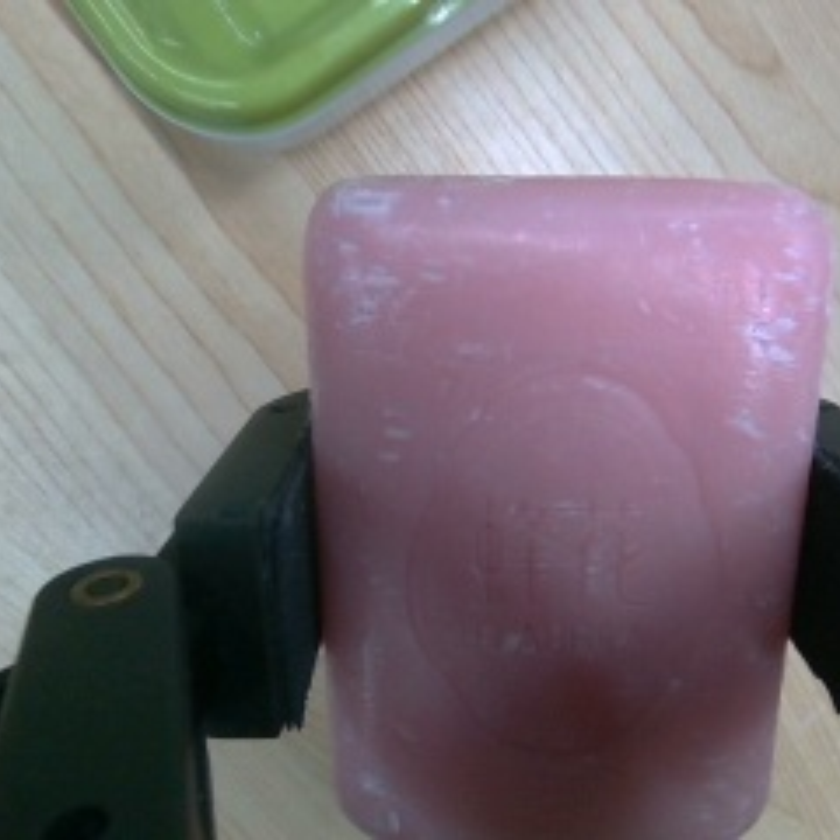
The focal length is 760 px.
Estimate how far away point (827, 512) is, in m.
0.079
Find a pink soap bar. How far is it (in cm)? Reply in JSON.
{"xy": [568, 323], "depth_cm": 6.9}
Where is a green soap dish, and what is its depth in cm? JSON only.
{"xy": [257, 71], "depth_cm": 11.5}
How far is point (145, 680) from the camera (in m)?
0.057
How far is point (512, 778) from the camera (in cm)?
8.0
